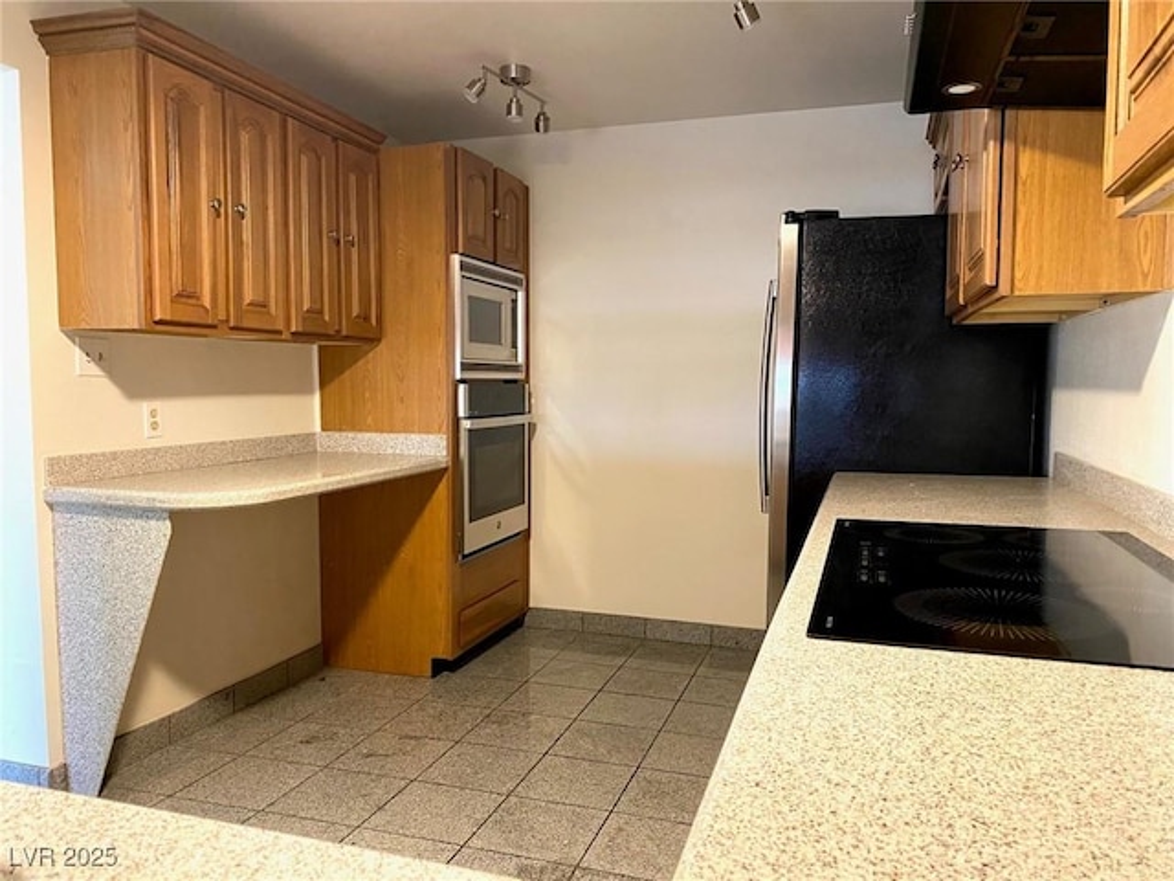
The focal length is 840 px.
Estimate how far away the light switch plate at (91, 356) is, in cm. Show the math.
Endpoints: (91, 336), (91, 376)
Actual size ≈ 11.7 cm
Apparent size = 376 − 336 = 40 px
Depth = focal length × actual size / apparent size = 840 × 11.7 / 40 = 245.7 cm
